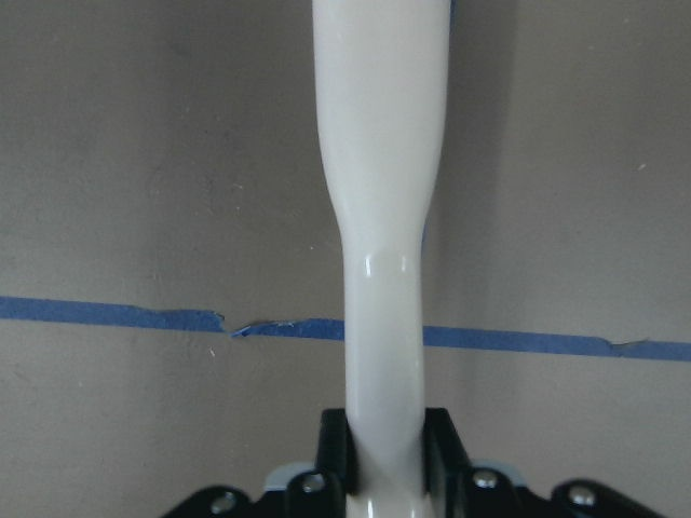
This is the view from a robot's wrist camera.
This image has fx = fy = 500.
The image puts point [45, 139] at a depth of 8.1 inches.
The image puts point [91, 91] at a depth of 8.0 inches.
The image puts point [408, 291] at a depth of 5.2 inches.
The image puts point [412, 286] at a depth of 5.3 inches.
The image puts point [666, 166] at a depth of 9.2 inches.
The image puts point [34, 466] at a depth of 9.1 inches.
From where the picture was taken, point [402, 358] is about 5.1 inches away.
